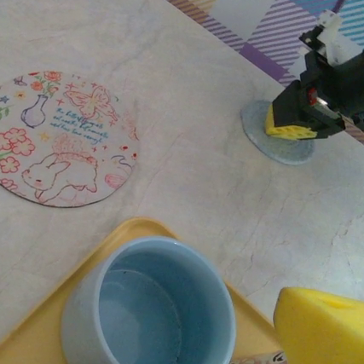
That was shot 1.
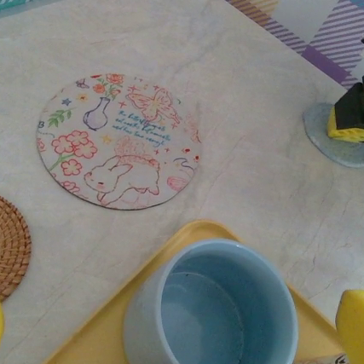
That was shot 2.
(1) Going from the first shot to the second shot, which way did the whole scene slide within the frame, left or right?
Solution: right
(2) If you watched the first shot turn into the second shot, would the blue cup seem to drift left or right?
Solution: right
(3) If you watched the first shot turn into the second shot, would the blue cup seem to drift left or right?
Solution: right
